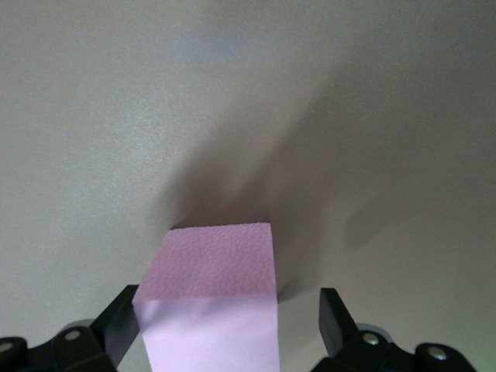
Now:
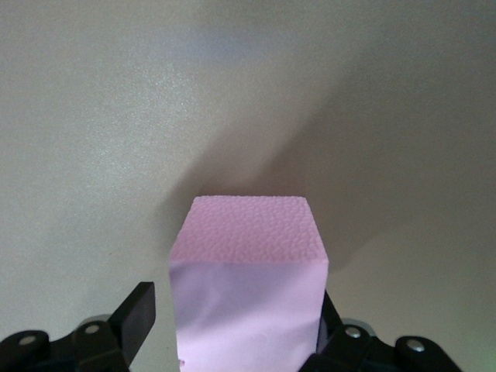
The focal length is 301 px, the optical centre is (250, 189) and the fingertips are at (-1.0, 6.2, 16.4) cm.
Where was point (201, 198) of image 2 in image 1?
[172, 232]
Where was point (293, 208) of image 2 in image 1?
[255, 237]
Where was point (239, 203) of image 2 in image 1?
[207, 234]
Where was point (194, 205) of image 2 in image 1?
[165, 240]
